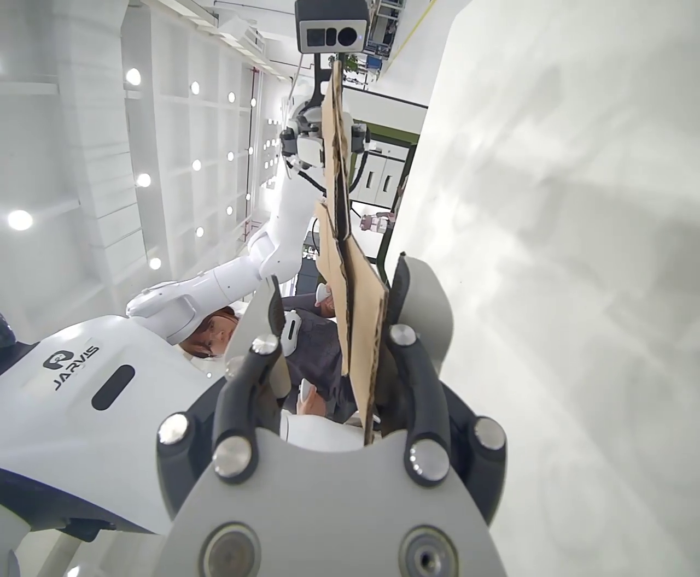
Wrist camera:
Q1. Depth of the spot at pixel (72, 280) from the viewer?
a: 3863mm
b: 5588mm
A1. a

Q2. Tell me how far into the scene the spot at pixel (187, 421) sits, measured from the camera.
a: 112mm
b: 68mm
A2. b

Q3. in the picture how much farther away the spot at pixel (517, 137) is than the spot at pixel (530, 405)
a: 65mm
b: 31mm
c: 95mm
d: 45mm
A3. a

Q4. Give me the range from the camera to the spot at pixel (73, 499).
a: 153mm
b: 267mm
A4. b

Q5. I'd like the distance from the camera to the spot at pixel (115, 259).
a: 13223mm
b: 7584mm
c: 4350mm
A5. c

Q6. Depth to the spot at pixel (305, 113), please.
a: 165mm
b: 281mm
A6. b

